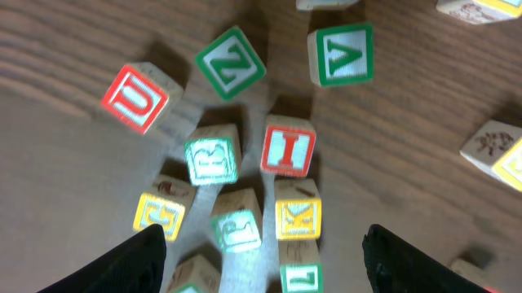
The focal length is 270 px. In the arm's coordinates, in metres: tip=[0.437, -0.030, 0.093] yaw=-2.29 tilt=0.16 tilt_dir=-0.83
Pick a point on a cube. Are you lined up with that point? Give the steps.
Cube: pixel (236, 220)
Going straight down, the gripper lands at: (259, 167)
Error right in the picture ≈ -0.015 m
Error up in the picture ≈ -0.038 m
Picture right, in the arm's axes = (cos(yaw), sin(yaw)) = (cos(-2.29), sin(-2.29)) = (-0.659, -0.752)
Picture up, in the arm's axes = (-sin(yaw), cos(yaw)) = (0.752, -0.659)
Move = error right * picture right + error up * picture up = -0.015 * (-0.659, -0.752) + (-0.038) * (0.752, -0.659) = (-0.019, 0.036) m
Target = tip + move = (0.437, -0.030) + (-0.019, 0.036) = (0.418, 0.006) m
Length of the move = sqrt((-0.019)^2 + 0.036^2) = 0.041 m
Lined up (within 0.02 m)? 0.041 >= 0.02, so no
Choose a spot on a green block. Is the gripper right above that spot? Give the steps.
Green block: pixel (302, 277)
Going straight down, the gripper lands at: (259, 167)
Error right in the picture ≈ 0.032 m
Error up in the picture ≈ -0.085 m
Picture right, in the arm's axes = (cos(yaw), sin(yaw)) = (cos(-2.29), sin(-2.29)) = (-0.659, -0.752)
Picture up, in the arm's axes = (-sin(yaw), cos(yaw)) = (0.752, -0.659)
Move = error right * picture right + error up * picture up = 0.032 * (-0.659, -0.752) + (-0.085) * (0.752, -0.659) = (-0.085, 0.032) m
Target = tip + move = (0.437, -0.030) + (-0.085, 0.032) = (0.352, 0.002) m
Length of the move = sqrt((-0.085)^2 + 0.032^2) = 0.091 m
Lined up (within 0.02 m)? 0.091 >= 0.02, so no
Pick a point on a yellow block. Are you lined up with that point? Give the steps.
Yellow block: pixel (158, 211)
Going straight down, the gripper lands at: (259, 167)
Error right in the picture ≈ -0.065 m
Error up in the picture ≈ -0.032 m
Picture right, in the arm's axes = (cos(yaw), sin(yaw)) = (cos(-2.29), sin(-2.29)) = (-0.659, -0.752)
Picture up, in the arm's axes = (-sin(yaw), cos(yaw)) = (0.752, -0.659)
Move = error right * picture right + error up * picture up = -0.065 * (-0.659, -0.752) + (-0.032) * (0.752, -0.659) = (0.019, 0.070) m
Target = tip + move = (0.437, -0.030) + (0.019, 0.070) = (0.456, 0.040) m
Length of the move = sqrt(0.019^2 + 0.070^2) = 0.073 m
Lined up (within 0.02 m)? 0.073 >= 0.02, so no
